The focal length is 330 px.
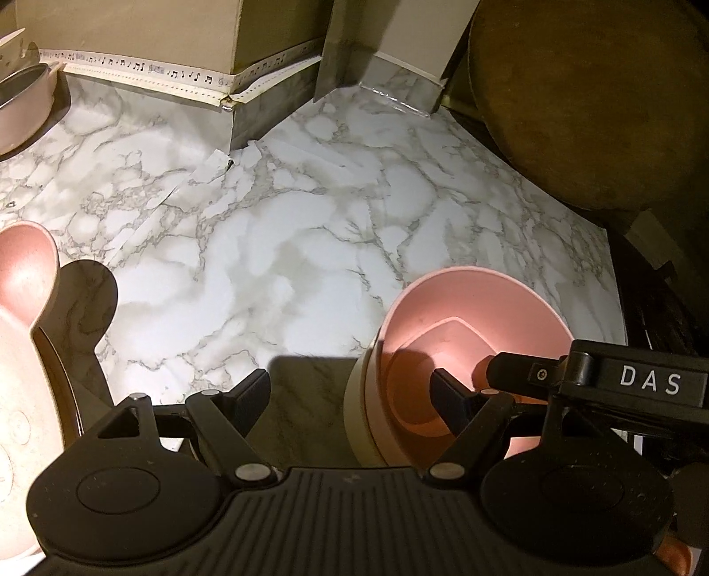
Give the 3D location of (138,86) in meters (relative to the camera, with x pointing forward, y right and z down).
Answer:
(0.213, -0.195, -0.191)

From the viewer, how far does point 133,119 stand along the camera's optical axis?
254 millimetres

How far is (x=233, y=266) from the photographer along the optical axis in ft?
0.709

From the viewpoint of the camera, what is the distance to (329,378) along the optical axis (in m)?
0.198

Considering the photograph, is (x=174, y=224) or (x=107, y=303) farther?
(x=174, y=224)

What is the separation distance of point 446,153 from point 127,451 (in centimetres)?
40.4

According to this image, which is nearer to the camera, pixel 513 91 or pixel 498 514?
pixel 498 514

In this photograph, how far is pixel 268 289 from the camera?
216 millimetres

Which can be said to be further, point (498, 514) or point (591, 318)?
point (591, 318)

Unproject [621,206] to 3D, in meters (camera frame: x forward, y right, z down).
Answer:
(0.353, 0.395, -0.130)

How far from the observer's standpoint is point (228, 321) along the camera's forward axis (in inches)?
7.78

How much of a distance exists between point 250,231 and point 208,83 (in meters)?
0.139

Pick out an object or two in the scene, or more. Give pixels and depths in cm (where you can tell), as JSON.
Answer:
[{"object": "pink bowl", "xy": [470, 318], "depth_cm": 17.4}, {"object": "marble counter", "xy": [274, 266], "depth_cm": 22.5}, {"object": "bear-shaped plate", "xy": [22, 354]}]

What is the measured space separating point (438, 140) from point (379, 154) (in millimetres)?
109

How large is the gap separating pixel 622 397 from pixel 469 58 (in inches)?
15.63

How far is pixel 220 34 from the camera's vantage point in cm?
18.0

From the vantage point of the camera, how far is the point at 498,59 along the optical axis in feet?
0.947

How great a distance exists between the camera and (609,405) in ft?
0.238
